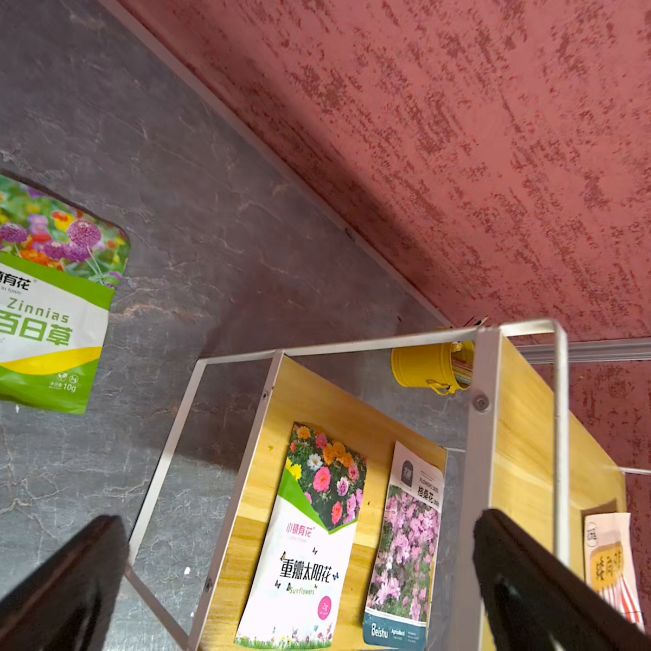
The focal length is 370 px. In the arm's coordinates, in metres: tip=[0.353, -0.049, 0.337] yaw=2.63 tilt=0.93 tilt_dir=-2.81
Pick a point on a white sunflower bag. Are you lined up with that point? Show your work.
White sunflower bag: pixel (306, 540)
Spot straight below the gripper: (62, 432)
Offset right in the image ≈ 0.148 m
Offset up in the image ≈ -0.076 m
Image right, in the arm's axes = (cos(yaw), sin(yaw)) = (cos(2.63), sin(2.63)) = (-0.872, 0.490)
Image up, in the arm's axes = (-sin(yaw), cos(yaw)) = (-0.490, -0.872)
Move = offset right × image right + offset up × image up = 0.148 × (-0.872, 0.490) + (-0.076) × (-0.490, -0.872) = (-0.092, 0.139) m
Target = tip + move = (0.353, -0.049) + (-0.092, 0.139) = (0.261, 0.090) m
Length of the move = √((-0.092)² + 0.139²) = 0.167 m
Lined up (within 0.02 m)? 0.167 ≥ 0.02, so no
